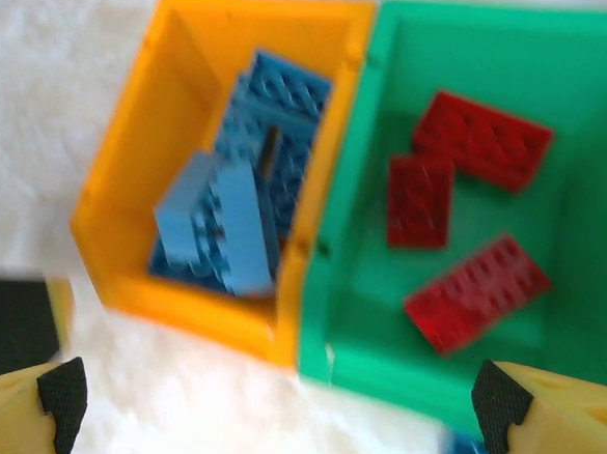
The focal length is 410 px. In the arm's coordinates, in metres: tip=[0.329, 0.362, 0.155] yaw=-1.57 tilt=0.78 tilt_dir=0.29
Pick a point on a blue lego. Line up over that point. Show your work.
Blue lego: pixel (250, 248)
Where the gripper would land: (333, 367)
Error right in the picture ~ -0.036 m
Error up in the picture ~ 0.054 m
Picture right, in the arm's axes = (cos(yaw), sin(yaw)) = (cos(-1.57), sin(-1.57)) = (0.001, -1.000)
Picture up, in the arm's axes = (-sin(yaw), cos(yaw)) = (1.000, 0.001)
Move = error right * picture right + error up * picture up = -0.036 * (0.001, -1.000) + 0.054 * (1.000, 0.001) = (0.054, 0.036) m
Goal = tip + move = (0.329, 0.362) + (0.054, 0.036) = (0.383, 0.398) m
Length of the move = sqrt(0.054**2 + 0.036**2) = 0.065 m
Lined up before the move (within 0.02 m)? 0.065 >= 0.02, so no
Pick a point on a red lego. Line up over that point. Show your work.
Red lego: pixel (490, 144)
Where the gripper would land: (333, 367)
Error right in the picture ~ 0.084 m
Error up in the picture ~ 0.110 m
Picture right, in the arm's axes = (cos(yaw), sin(yaw)) = (cos(-1.57), sin(-1.57)) = (0.001, -1.000)
Picture up, in the arm's axes = (-sin(yaw), cos(yaw)) = (1.000, 0.001)
Move = error right * picture right + error up * picture up = 0.084 * (0.001, -1.000) + 0.110 * (1.000, 0.001) = (0.110, -0.084) m
Goal = tip + move = (0.329, 0.362) + (0.110, -0.084) = (0.439, 0.278) m
Length of the move = sqrt(0.110**2 + (-0.084)**2) = 0.138 m
Lined up before the move (within 0.02 m)? 0.138 >= 0.02, so no
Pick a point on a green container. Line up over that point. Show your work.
Green container: pixel (534, 64)
Where the gripper would land: (333, 367)
Error right in the picture ~ 0.098 m
Error up in the picture ~ 0.131 m
Picture right, in the arm's axes = (cos(yaw), sin(yaw)) = (cos(-1.57), sin(-1.57)) = (0.001, -1.000)
Picture up, in the arm's axes = (-sin(yaw), cos(yaw)) = (1.000, 0.001)
Move = error right * picture right + error up * picture up = 0.098 * (0.001, -1.000) + 0.131 * (1.000, 0.001) = (0.131, -0.098) m
Goal = tip + move = (0.329, 0.362) + (0.131, -0.098) = (0.460, 0.264) m
Length of the move = sqrt(0.131**2 + (-0.098)**2) = 0.164 m
Lined up before the move (within 0.02 m)? 0.164 >= 0.02, so no
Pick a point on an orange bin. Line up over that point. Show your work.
Orange bin: pixel (202, 38)
Where the gripper would land: (333, 367)
Error right in the picture ~ -0.069 m
Error up in the picture ~ 0.185 m
Picture right, in the arm's axes = (cos(yaw), sin(yaw)) = (cos(-1.57), sin(-1.57)) = (0.001, -1.000)
Picture up, in the arm's axes = (-sin(yaw), cos(yaw)) = (1.000, 0.001)
Move = error right * picture right + error up * picture up = -0.069 * (0.001, -1.000) + 0.185 * (1.000, 0.001) = (0.185, 0.069) m
Goal = tip + move = (0.329, 0.362) + (0.185, 0.069) = (0.514, 0.431) m
Length of the move = sqrt(0.185**2 + 0.069**2) = 0.197 m
Lined up before the move (within 0.02 m)? 0.197 >= 0.02, so no
